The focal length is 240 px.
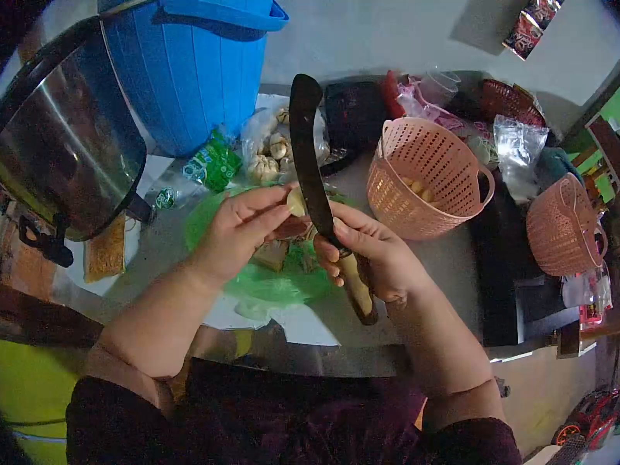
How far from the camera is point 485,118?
35.0 centimetres

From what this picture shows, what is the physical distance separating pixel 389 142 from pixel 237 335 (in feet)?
1.239

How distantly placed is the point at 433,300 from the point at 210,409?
0.320 meters

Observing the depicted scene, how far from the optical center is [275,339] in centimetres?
29.1

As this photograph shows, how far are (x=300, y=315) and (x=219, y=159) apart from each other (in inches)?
10.70

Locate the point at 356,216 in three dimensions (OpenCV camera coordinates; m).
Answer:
(0.047, -0.016, 0.240)

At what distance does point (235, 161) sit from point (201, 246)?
19.2cm

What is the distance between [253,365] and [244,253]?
0.160m

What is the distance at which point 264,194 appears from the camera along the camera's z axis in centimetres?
22.9

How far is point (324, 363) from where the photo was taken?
0.896 ft

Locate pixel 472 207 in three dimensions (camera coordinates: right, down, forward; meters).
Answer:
(0.250, -0.042, 0.306)

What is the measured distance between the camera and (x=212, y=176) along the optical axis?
358 millimetres

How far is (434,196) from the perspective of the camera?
404 mm

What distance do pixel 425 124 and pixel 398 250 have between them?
241 millimetres

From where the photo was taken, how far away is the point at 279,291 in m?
0.284

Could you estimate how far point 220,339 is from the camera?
289mm

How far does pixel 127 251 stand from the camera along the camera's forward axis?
31.3 centimetres

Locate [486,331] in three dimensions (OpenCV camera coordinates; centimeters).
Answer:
(30.6, 17.0, 30.4)
